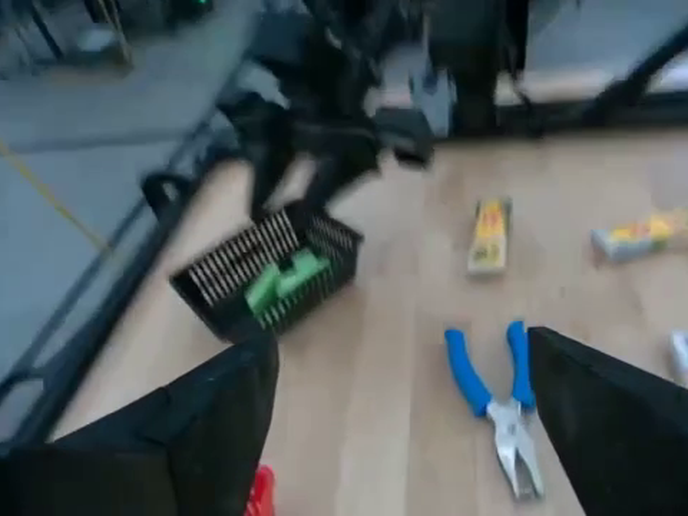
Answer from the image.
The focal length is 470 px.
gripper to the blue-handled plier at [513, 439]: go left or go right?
My answer: right.
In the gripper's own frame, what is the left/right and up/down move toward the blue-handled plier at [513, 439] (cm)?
Move 9.5cm right and 16.1cm down.
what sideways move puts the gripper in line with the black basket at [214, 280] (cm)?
Roughly 15.1cm left for the black basket at [214, 280].
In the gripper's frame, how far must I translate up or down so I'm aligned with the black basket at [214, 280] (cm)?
It's 11.5cm down.
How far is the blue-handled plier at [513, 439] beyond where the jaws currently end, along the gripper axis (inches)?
6.1in forward.
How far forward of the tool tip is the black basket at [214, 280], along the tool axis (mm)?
Still 327mm.
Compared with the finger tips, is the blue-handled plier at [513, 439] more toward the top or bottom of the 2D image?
The blue-handled plier at [513, 439] is nearer the bottom of the 2D image than the finger tips.
